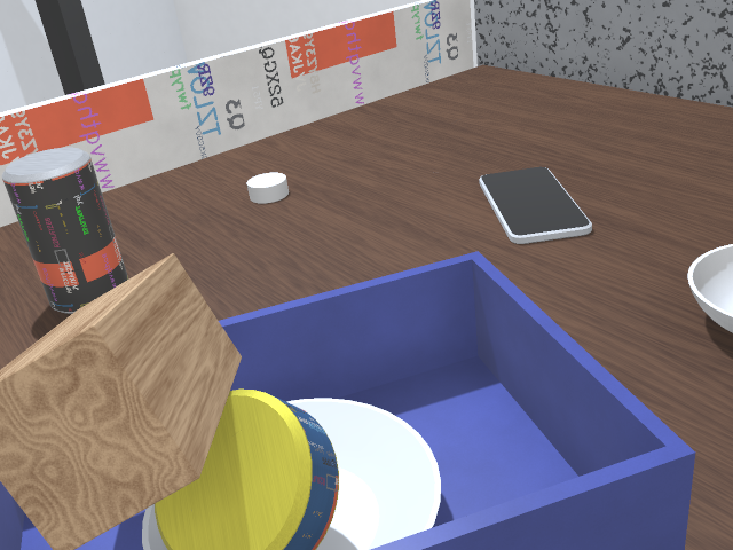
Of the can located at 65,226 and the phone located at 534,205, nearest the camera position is the can.
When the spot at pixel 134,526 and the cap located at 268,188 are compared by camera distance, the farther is the cap located at 268,188.
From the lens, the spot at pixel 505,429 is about 43.4 centimeters away.
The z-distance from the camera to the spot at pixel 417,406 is 46.1 centimeters.
